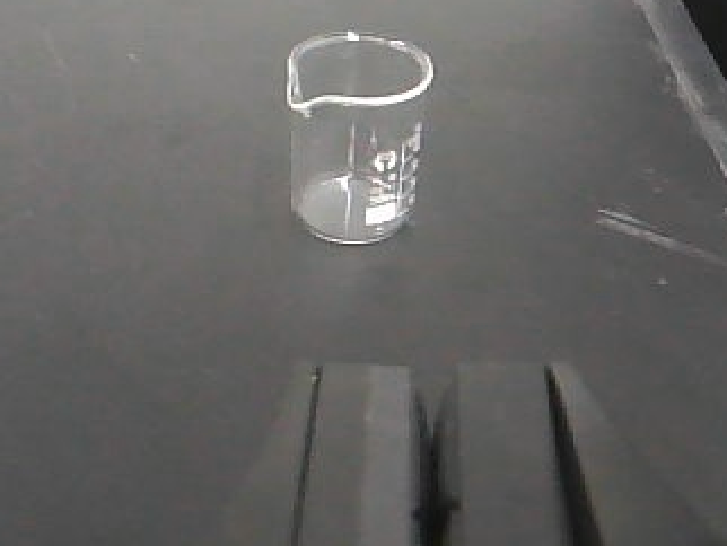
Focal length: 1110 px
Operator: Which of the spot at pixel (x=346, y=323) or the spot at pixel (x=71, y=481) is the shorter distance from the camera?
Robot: the spot at pixel (x=71, y=481)
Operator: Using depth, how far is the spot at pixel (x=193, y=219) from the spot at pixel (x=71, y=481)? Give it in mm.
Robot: 117 millimeters
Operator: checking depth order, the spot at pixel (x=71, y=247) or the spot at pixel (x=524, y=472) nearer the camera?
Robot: the spot at pixel (x=524, y=472)
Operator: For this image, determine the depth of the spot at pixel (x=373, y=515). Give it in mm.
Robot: 96 millimeters
